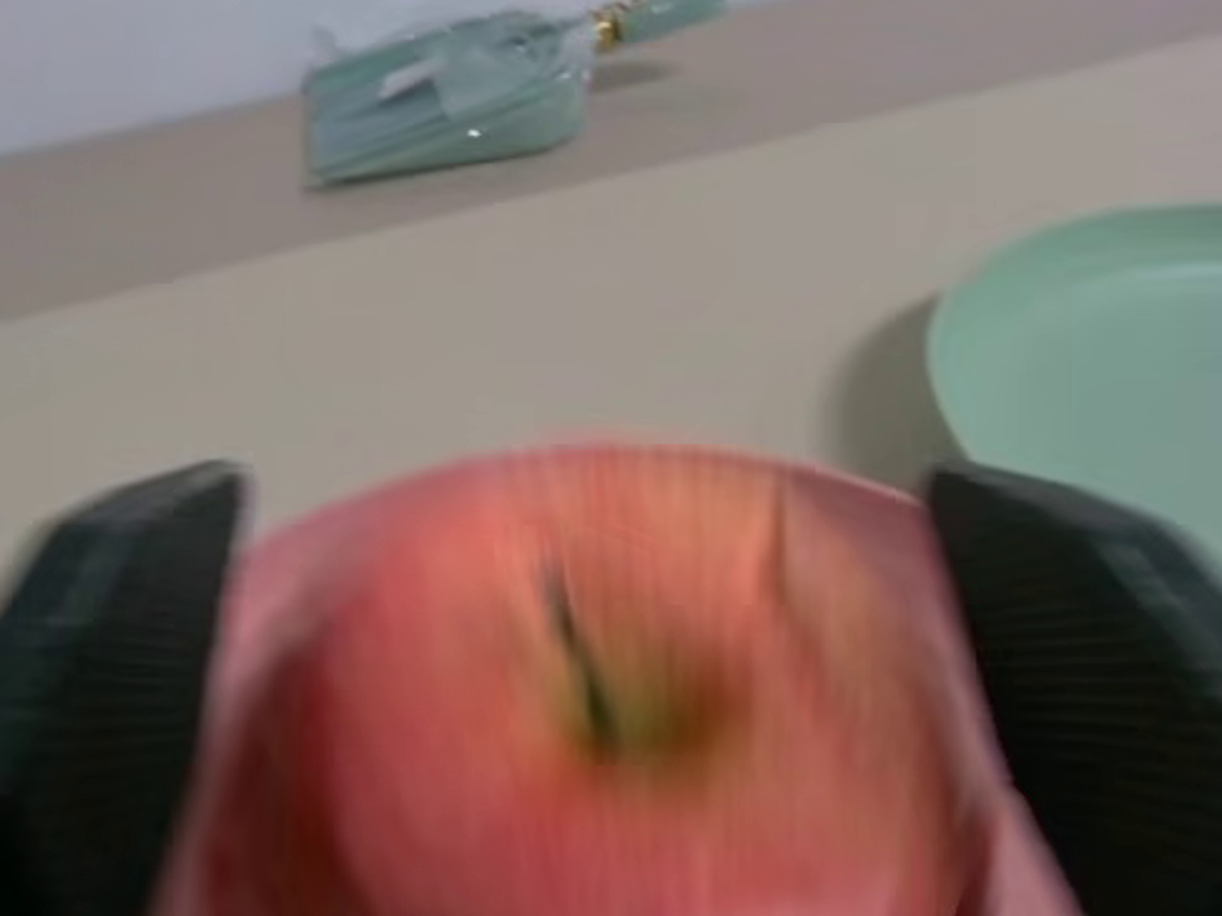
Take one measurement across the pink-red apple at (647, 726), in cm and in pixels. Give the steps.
Physical size ≈ 6.0 cm
Edge pixels: (242, 726), (949, 726)
Apparent size = 949 − 242 = 707 px
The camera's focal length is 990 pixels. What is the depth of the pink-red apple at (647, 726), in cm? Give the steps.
Depth = focal length × physical size / apparent size = 990 × 6.0 / 707 = 8.4 cm
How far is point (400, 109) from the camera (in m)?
0.466
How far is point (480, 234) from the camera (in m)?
0.363
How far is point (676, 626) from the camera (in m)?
0.087
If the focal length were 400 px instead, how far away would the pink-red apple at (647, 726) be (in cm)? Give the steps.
Depth = focal length × physical size / apparent size = 400 × 6.0 / 707 = 3.4 cm
